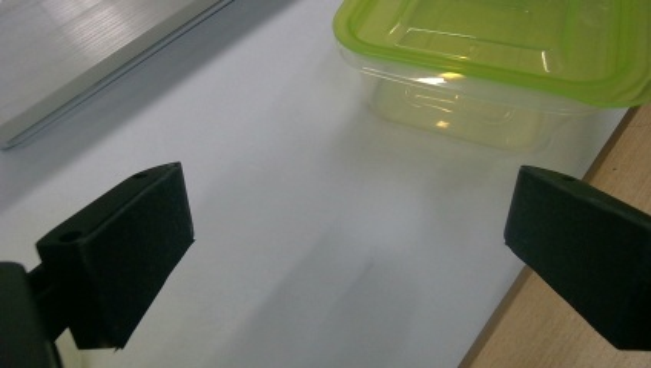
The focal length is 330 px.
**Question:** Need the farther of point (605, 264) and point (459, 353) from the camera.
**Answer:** Point (459, 353).

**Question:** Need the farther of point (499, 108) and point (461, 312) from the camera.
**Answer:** Point (499, 108).

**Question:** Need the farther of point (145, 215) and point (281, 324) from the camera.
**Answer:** Point (281, 324).

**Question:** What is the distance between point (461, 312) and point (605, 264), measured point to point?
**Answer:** Roughly 65 millimetres.

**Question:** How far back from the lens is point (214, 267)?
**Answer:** Roughly 143 millimetres.

